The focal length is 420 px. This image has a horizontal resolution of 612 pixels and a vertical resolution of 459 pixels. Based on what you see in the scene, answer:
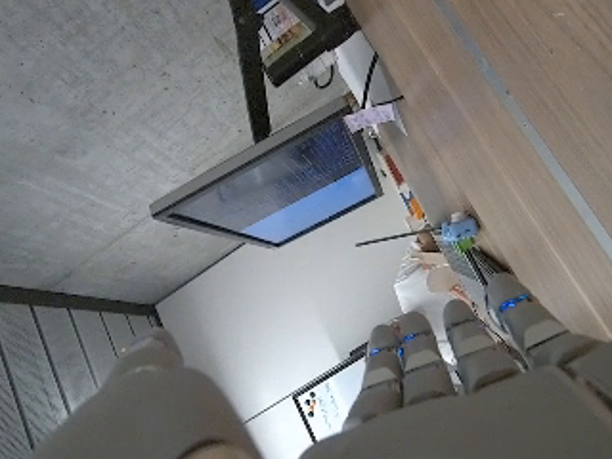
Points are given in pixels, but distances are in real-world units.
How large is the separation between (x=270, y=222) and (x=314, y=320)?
1392 millimetres

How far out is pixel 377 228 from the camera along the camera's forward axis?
2.40 metres

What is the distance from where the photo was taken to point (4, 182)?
1.43 meters

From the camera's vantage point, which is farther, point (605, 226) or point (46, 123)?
point (46, 123)

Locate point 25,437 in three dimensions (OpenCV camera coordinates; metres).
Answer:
(-1.008, 0.695, 1.508)

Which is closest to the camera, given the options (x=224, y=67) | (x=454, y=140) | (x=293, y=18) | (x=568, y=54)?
(x=568, y=54)

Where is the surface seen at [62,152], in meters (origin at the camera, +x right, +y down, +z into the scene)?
(-0.775, -0.215, 1.452)

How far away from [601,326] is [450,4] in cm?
28.5

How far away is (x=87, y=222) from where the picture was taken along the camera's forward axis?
1.78 metres

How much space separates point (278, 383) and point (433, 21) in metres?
2.17

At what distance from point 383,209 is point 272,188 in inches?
64.80

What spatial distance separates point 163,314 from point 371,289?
130.8 cm

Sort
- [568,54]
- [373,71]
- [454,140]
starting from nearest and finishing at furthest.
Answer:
1. [568,54]
2. [454,140]
3. [373,71]

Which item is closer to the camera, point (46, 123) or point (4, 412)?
point (46, 123)

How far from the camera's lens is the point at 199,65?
1448mm

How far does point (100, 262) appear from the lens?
2052 mm

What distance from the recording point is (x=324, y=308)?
2359 millimetres

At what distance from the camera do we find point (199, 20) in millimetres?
1315

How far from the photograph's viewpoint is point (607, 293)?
0.33m

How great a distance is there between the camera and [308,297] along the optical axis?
2.40m

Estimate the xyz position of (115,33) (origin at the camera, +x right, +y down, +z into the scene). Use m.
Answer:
(-0.495, -0.462, 1.225)

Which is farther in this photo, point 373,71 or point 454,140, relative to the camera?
point 373,71

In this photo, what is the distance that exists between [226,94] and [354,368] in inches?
52.48
